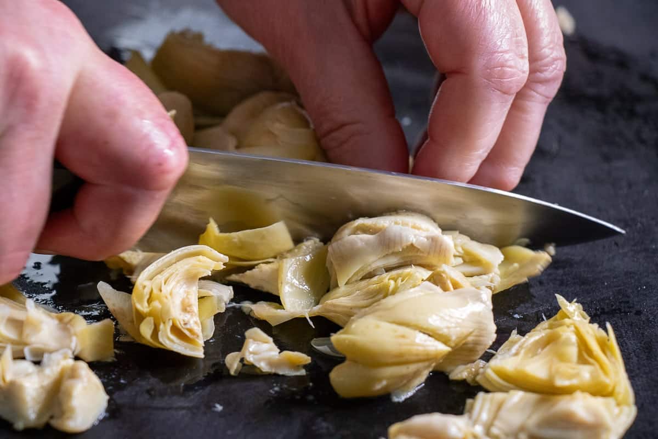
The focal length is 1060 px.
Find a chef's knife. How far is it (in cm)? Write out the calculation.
Pixel: (341, 203)
Opposite edges: (56, 184), (621, 231)
Span in the image = √((621 − 56)² + (231 − 184)²) = 567 px
True span ≈ 19.7 cm
Distance from the camera = focal length × true span ÷ span in the image = 1060 × 19.7 ÷ 567 = 36.8 cm
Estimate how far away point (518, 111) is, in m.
0.39
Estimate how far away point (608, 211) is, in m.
0.42
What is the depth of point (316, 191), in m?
0.36
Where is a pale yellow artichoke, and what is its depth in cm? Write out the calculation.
Pixel: (411, 339)
Opposite edges: (329, 373), (490, 307)
Span in the image = √((490 − 329)² + (373 − 307)²) = 174 px
True span ≈ 5.2 cm
Distance from the camera = focal length × true span ÷ span in the image = 1060 × 5.2 ÷ 174 = 31.7 cm
